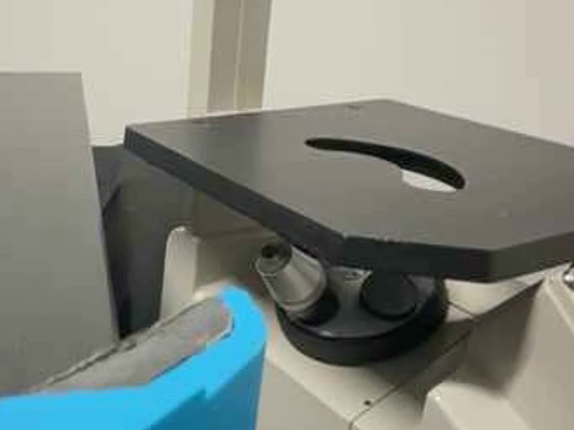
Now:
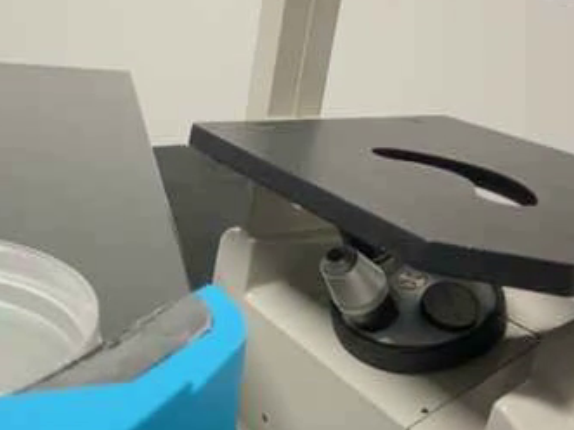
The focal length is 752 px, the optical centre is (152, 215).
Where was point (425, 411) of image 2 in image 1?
[368, 403]
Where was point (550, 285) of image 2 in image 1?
[467, 273]
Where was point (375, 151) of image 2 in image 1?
[309, 143]
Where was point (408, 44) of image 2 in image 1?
[365, 26]
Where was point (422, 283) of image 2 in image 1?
[362, 273]
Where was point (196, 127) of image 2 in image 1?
[129, 129]
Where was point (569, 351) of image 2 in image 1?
[498, 335]
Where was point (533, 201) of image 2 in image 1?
[461, 185]
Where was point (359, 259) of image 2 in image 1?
[294, 253]
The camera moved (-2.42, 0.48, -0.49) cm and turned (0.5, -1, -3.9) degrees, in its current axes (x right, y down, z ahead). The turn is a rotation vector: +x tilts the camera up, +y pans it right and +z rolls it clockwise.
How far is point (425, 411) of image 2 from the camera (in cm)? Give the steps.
Match in image 1: (368, 403)
Lens distortion: small
Corrected for the turn = (368, 403) rotated by (-0.5, 1, 3.9) degrees = (369, 426)
Parallax in x = 369 − 425 = -56 px
Pixels from centre = 369 − 152 = 217 px
Depth = (focal length × move right − pixels from centre × move ahead) ÷ parallax = (752 × (-2.42) − 217 × (-0.49)) ÷ (-56) = (-1819.84 − (-106.33)) ÷ (-56) = -1713.51 ÷ (-56) = 30.6 cm
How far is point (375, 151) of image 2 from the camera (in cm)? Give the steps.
Match in image 1: (309, 143)
Lens distortion: small
Corrected for the turn = (309, 143) rotated by (-0.5, 1, 3.9) degrees = (327, 161)
Parallax in x = 327 − 375 = -48 px
Pixels from centre = 327 − 152 = 175 px
Depth = (focal length × move right − pixels from centre × move ahead) ÷ parallax = (752 × (-2.42) − 175 × (-0.49)) ÷ (-48) = (-1819.84 − (-85.75)) ÷ (-48) = -1734.09 ÷ (-48) = 36.1 cm
